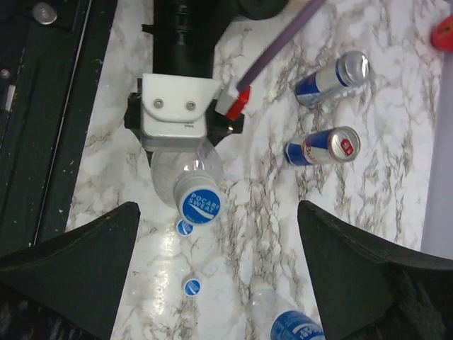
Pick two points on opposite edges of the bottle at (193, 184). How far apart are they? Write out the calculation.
Real size ≈ 5.4 cm
Endpoints: (157, 193), (222, 177)
Size in the image = √((222 − 157)² + (193 − 177)²) = 67 px
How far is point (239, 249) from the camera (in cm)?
48.0
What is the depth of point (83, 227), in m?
0.11
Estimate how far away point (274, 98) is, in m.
0.51
